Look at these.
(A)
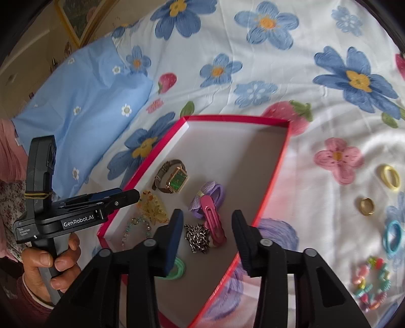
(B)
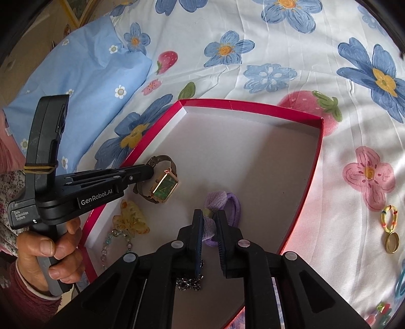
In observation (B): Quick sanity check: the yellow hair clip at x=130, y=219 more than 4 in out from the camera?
Yes.

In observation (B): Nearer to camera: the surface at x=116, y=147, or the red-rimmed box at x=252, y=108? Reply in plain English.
Pretty sure it's the red-rimmed box at x=252, y=108.

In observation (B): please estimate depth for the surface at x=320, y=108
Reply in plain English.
It's about 6.8 in away.

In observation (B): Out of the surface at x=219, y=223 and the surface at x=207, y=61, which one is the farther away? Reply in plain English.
the surface at x=207, y=61

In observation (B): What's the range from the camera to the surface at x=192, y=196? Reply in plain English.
Around 6.4 in.

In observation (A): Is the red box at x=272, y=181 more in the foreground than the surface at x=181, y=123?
Yes.

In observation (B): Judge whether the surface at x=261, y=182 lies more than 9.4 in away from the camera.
No.

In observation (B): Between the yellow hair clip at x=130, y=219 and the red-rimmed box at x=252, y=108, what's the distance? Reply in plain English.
That's roughly 7.4 in.

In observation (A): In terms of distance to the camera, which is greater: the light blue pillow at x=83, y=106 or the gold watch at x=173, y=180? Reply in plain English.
I think the light blue pillow.

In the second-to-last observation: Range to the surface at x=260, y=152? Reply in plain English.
Looks like 8.1 in.

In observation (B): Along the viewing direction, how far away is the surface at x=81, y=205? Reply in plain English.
It's about 3.4 in away.

